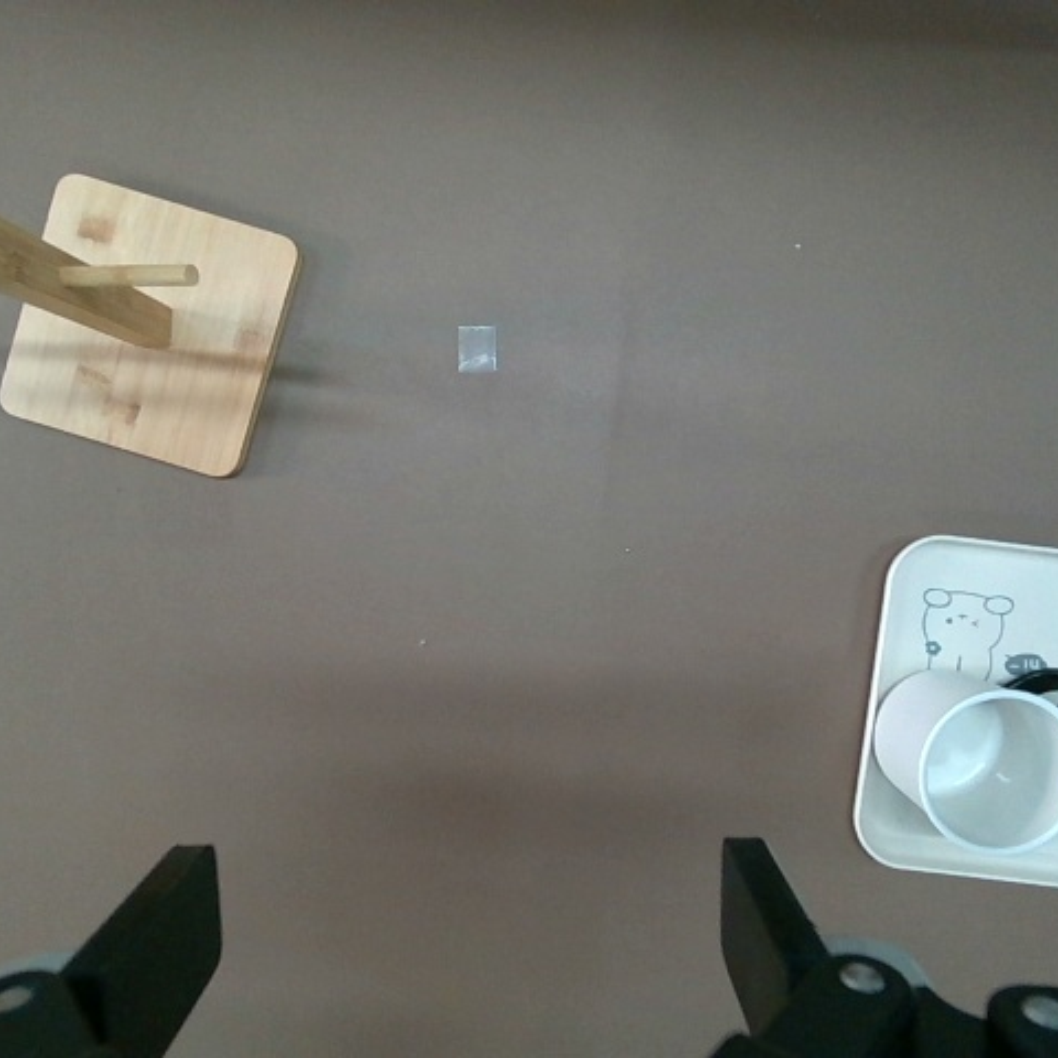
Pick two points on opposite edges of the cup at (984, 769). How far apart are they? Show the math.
Actual size ≈ 9.8 cm
Endpoints: (983, 681), (986, 850)
Size in pixels = √((986 − 983)² + (850 − 681)²) = 169 px
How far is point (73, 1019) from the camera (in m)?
0.100
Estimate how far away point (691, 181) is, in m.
0.546
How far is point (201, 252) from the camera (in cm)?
54.0
